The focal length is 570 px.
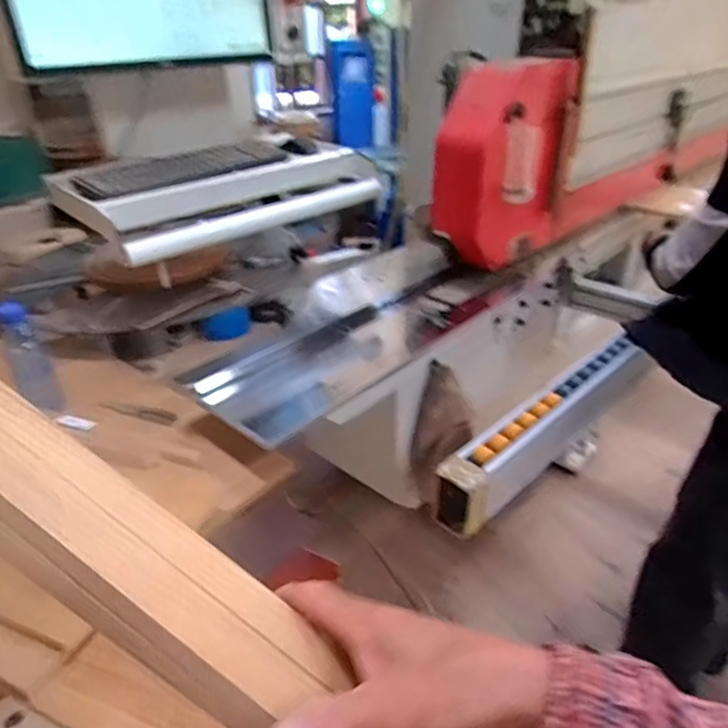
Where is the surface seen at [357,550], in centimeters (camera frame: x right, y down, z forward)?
(-2.0, 56.5, 172.3)

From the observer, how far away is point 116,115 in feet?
3.619

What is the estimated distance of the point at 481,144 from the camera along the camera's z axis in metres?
1.060

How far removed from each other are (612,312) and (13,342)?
1.290m

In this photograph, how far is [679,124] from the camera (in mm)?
1562

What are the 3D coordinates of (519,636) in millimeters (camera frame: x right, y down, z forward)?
(410, 718, 1498)

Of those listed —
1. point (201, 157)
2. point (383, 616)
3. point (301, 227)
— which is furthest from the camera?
point (301, 227)

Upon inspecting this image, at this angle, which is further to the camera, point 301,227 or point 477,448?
point 301,227

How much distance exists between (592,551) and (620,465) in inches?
15.71

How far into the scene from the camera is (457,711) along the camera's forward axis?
0.893 feet

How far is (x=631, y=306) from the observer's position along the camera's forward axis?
4.560 ft

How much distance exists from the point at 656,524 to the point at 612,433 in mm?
357

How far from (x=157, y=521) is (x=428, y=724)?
0.635 ft

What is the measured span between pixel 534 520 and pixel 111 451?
1.321 m

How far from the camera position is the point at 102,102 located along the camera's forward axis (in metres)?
1.089

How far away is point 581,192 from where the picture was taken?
73.33 inches

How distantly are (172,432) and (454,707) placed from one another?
0.720m

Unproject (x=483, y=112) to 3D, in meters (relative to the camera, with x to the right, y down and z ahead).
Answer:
(0.218, -0.456, 1.033)

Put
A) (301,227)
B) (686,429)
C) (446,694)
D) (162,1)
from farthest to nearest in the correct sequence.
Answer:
(301,227)
(686,429)
(162,1)
(446,694)

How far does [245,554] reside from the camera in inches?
63.34

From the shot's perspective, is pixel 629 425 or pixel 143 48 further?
pixel 629 425

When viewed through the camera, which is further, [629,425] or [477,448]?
[629,425]

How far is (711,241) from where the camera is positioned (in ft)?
3.007
